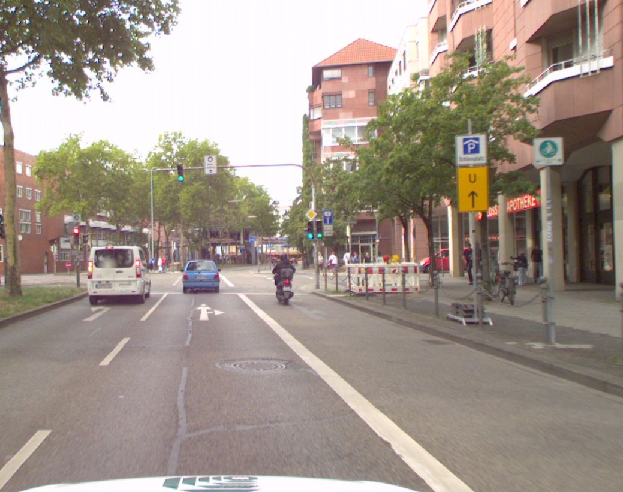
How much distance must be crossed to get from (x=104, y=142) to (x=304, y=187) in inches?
1019

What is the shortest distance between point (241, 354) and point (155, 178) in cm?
6559

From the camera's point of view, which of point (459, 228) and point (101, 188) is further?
point (101, 188)

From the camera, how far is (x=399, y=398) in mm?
6530

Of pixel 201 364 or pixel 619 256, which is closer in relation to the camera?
pixel 201 364

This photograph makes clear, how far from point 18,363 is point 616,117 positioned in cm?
1561

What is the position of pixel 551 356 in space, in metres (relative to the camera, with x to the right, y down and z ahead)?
(3.16, 1.50, 8.71)

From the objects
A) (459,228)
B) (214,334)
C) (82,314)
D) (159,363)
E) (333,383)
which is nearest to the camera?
(333,383)

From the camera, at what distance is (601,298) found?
58.6 ft

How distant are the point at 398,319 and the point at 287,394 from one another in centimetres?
787

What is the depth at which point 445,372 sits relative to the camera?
7989 millimetres

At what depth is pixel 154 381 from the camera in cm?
705

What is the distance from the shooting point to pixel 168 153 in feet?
216

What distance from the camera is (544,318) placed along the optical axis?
13196 millimetres

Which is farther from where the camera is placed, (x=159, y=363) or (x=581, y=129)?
(x=581, y=129)

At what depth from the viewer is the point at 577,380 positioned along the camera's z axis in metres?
7.76

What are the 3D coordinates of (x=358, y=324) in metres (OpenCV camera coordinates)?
(0.91, 1.75, 13.48)

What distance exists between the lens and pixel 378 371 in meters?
8.06

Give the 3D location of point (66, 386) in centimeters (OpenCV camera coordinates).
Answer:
(-301, 169, 663)

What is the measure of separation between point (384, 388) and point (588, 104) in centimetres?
1311

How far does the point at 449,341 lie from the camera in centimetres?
1098

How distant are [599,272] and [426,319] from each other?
13849mm

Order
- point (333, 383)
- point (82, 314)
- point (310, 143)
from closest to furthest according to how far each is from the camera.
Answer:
1. point (333, 383)
2. point (82, 314)
3. point (310, 143)
